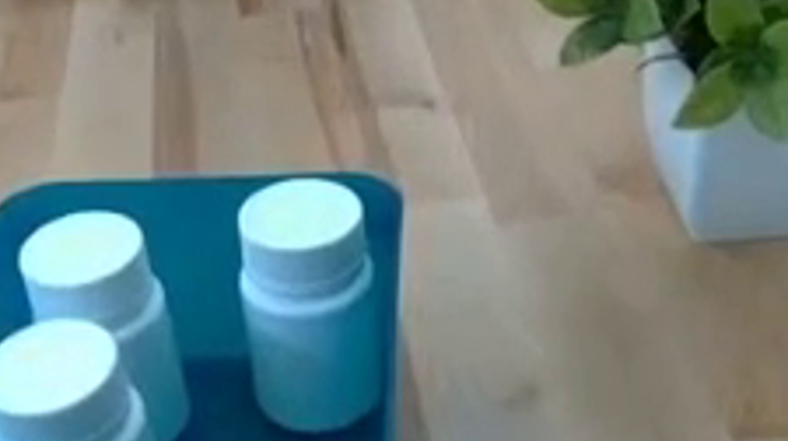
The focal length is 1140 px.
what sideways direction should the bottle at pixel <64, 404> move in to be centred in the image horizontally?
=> right
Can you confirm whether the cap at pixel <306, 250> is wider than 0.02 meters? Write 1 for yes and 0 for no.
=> 1
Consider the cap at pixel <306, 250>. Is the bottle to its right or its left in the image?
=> left
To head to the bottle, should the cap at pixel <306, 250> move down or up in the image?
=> down
